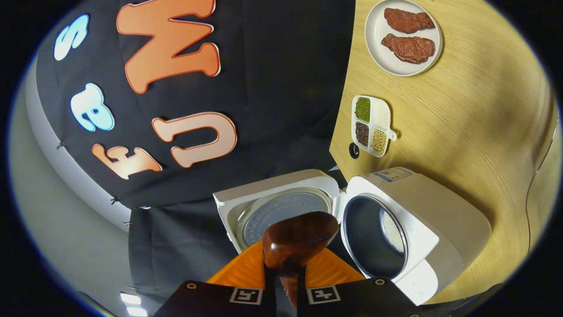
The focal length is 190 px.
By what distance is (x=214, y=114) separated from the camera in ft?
1.95

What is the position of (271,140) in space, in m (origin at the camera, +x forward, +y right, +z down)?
(0.760, -0.040, -0.083)

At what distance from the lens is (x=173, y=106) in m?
0.52

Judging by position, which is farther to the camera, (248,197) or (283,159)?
(283,159)

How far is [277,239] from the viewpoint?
8.0 cm

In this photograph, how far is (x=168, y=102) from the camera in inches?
19.81

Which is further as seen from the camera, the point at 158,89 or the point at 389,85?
the point at 158,89

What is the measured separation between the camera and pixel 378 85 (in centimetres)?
40.4

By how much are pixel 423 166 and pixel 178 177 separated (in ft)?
2.99

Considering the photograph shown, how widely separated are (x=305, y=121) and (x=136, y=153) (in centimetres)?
72.9

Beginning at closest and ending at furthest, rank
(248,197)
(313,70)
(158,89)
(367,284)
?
(367,284) → (248,197) → (158,89) → (313,70)

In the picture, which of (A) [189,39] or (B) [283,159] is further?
(B) [283,159]

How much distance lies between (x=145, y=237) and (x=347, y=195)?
1192 millimetres

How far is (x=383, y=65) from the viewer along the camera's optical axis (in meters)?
0.32

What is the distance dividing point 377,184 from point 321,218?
21.9cm

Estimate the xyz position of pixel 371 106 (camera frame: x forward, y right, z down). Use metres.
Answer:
(0.440, 0.241, -0.155)

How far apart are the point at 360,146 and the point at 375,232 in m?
0.29

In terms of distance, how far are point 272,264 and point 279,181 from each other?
20.1cm

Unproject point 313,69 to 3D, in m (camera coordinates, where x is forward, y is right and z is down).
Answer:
(0.560, 0.106, -0.340)

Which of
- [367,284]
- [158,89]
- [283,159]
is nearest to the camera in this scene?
[367,284]

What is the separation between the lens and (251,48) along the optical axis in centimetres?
44.9

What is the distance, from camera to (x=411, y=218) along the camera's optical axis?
183 mm

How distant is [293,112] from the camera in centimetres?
68.4
